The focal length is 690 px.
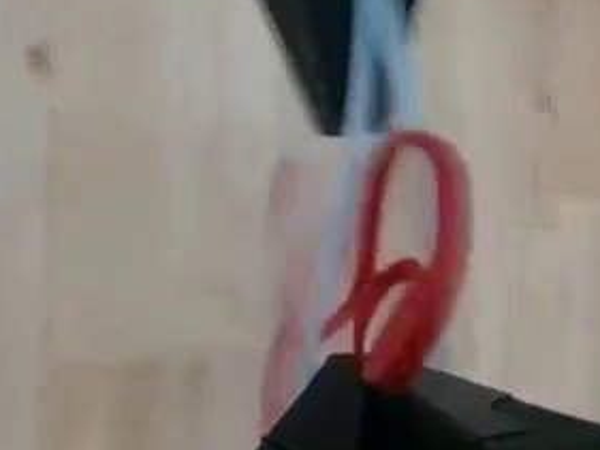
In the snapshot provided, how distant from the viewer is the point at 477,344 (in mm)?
289

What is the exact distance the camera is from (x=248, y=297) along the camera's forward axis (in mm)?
268

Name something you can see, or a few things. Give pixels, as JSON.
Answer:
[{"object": "red rubber band", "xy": [411, 269]}]

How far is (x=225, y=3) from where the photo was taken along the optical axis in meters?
0.287

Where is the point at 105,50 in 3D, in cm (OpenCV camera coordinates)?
(-7.6, -6.8, 27.1)

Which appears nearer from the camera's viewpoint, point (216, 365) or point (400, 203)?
point (216, 365)

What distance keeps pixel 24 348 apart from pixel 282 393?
9.7cm

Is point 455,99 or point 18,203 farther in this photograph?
point 455,99

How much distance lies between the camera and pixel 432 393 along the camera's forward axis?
8.2cm

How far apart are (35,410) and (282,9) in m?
0.193

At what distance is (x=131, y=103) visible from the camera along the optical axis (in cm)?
27.0

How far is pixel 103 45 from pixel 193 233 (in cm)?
8.1

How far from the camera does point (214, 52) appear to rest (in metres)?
0.282

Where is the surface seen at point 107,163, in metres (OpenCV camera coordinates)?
(-0.073, -0.023, 0.264)

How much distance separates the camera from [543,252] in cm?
30.4

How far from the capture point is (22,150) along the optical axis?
0.257 m
